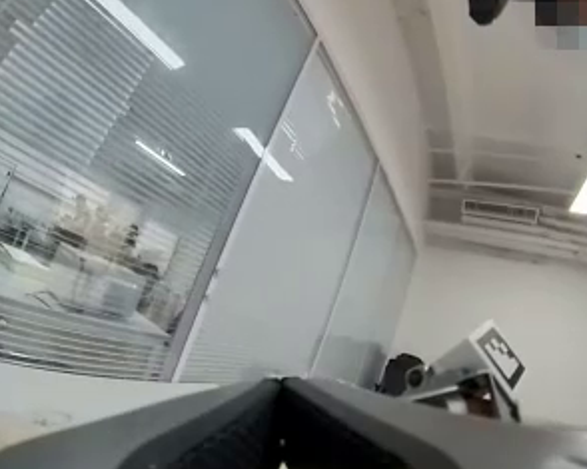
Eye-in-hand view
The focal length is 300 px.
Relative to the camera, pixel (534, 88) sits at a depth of 192 centimetres.
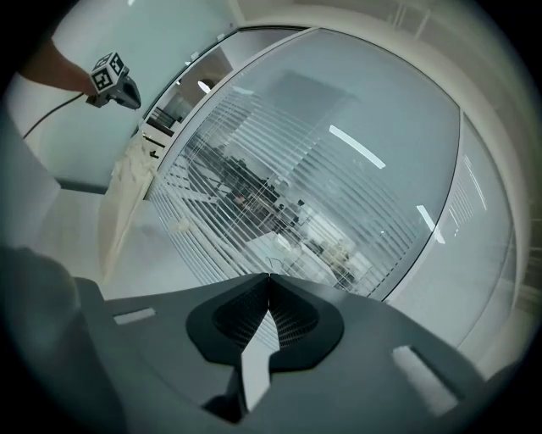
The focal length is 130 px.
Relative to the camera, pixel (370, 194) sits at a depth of 32 centimetres.
